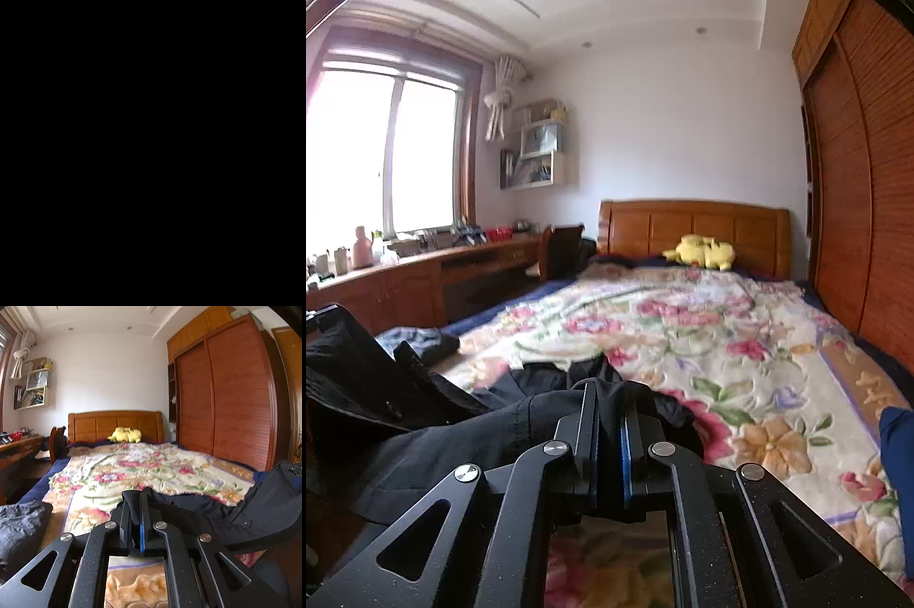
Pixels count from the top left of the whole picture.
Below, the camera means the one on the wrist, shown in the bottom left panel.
What is the distance between the camera and the surface at 118,488? (in inches) Round it. Leave out the unit. 27
I need to know which is nearer the camera, the surface at 162,473 or the surface at 67,569. surface at 67,569
Give the depth of the surface at 129,388 relative to the camera. (in inches) Round it. Leave out the unit. 79
Relative to the camera, is the surface at 36,496 farther off than the surface at 113,394? (Y/N) N.
